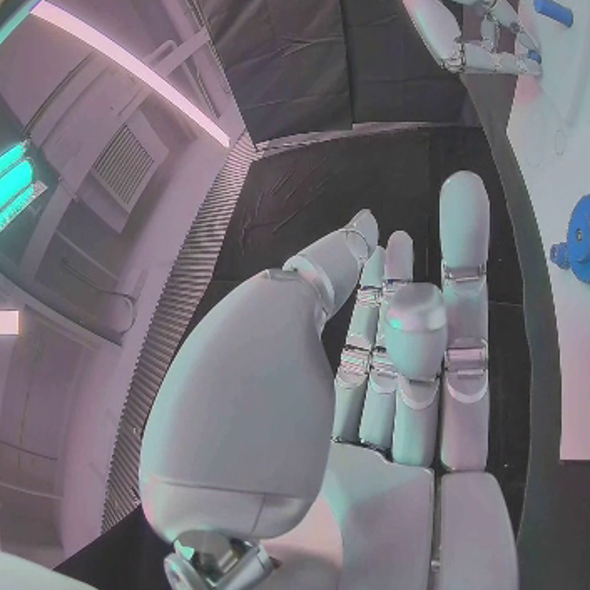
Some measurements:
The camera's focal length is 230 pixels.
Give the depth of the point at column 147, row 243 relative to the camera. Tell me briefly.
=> Roughly 1.63 meters from the viewpoint.
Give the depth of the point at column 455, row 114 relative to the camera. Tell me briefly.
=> Roughly 0.89 meters from the viewpoint.
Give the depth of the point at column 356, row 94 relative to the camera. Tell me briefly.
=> Roughly 1.03 meters from the viewpoint.
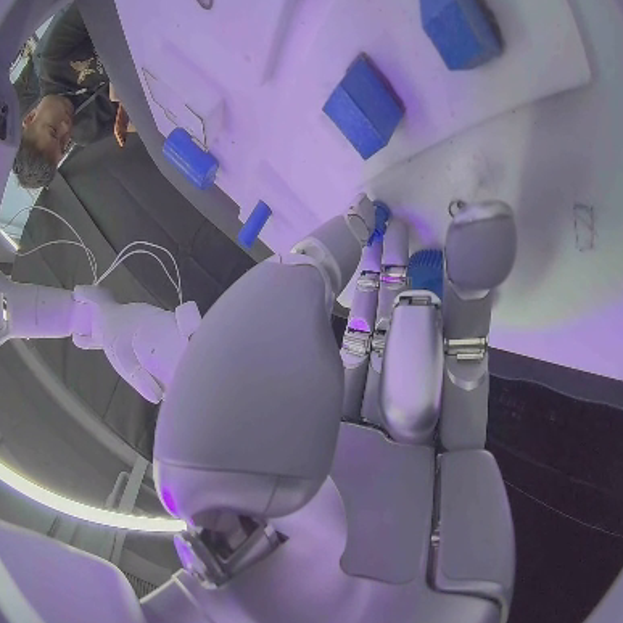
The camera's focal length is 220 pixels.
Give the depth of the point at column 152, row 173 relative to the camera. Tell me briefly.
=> Roughly 1.02 meters from the viewpoint.
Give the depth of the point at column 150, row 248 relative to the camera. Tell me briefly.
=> Roughly 1.04 meters from the viewpoint.
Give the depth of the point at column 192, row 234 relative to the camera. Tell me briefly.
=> Roughly 1.14 meters from the viewpoint.
